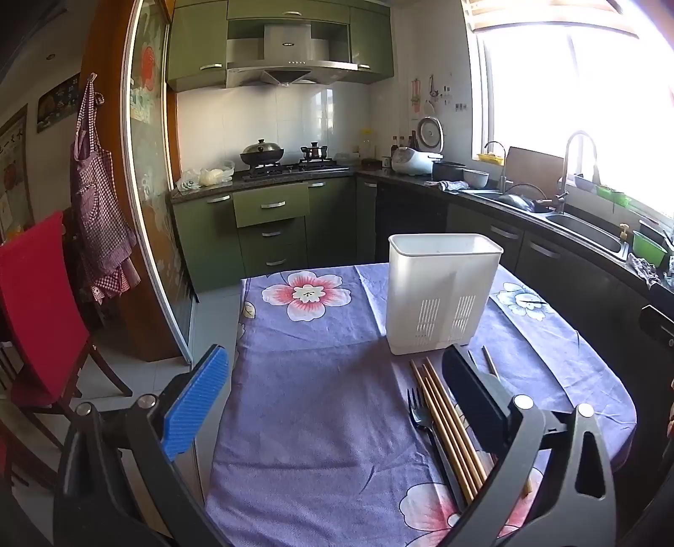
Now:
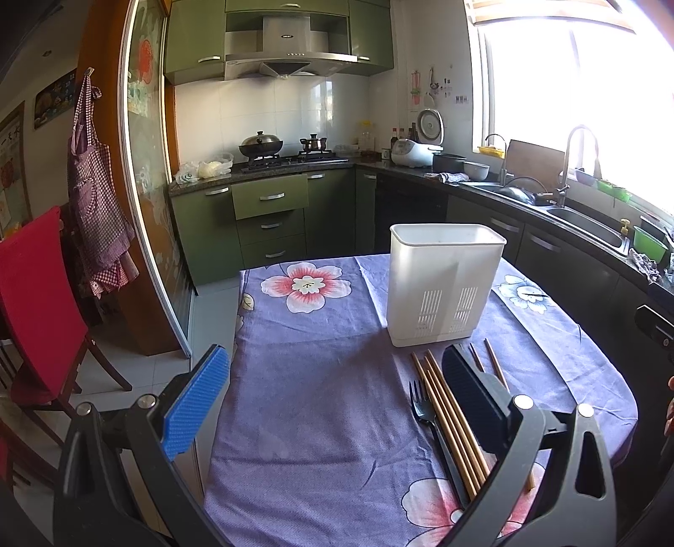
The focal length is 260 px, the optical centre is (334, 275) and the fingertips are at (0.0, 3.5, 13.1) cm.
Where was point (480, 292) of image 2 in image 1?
[478, 300]
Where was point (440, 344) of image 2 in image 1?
[439, 351]
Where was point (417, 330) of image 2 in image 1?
[416, 339]
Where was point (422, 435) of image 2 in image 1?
[420, 441]
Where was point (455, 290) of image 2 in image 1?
[453, 298]
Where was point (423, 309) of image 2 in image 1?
[421, 318]
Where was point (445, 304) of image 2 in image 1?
[443, 312]
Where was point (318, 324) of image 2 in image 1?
[319, 332]
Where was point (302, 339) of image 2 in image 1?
[303, 347]
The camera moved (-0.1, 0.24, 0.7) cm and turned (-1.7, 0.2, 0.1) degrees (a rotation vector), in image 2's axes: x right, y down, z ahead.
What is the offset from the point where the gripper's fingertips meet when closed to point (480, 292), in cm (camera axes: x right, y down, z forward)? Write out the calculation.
Match in image 1: (478, 300)
Lens distortion: too large to triangulate
Estimated depth: about 30.2 cm
Right of the camera: about 19.2 cm
Down from the camera: about 2.2 cm
Offset = (right, down, depth) - fingertips = (19.2, 2.2, 30.2) - (0.0, 3.5, 13.1) = (19.2, -1.3, 17.1) cm
If I closed now, would that point be between the fingertips? no
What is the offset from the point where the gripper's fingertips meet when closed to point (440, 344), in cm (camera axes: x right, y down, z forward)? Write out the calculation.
Match in image 1: (439, 351)
Lens distortion: small
Corrected for the turn = (439, 351) rotated by (1.7, -0.2, -0.1) degrees = (437, 342)
Shift in x = 437 - 440 = -3 px, too small to triangulate
Estimated depth: about 34.1 cm
Right of the camera: about 15.2 cm
Down from the camera: about 9.9 cm
Offset = (right, down, depth) - fingertips = (15.2, 9.9, 34.1) - (0.0, 3.5, 13.1) = (15.2, 6.4, 21.0) cm
If I closed now, would that point be between the fingertips? no
